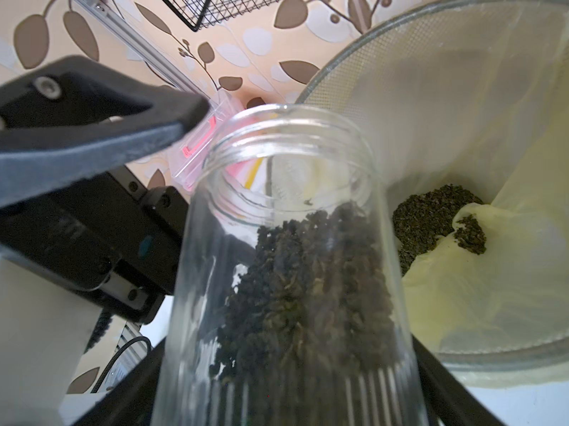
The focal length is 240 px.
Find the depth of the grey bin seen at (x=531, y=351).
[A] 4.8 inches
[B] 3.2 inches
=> A
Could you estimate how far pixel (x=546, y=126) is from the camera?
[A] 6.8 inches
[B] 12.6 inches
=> A
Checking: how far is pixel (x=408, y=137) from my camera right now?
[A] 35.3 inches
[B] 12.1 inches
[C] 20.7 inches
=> B
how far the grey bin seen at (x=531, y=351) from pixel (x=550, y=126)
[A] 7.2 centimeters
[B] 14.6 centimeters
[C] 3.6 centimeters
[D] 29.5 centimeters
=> B
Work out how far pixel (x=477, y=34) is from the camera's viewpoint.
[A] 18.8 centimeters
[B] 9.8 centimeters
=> A
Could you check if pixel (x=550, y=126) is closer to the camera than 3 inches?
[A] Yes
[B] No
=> B
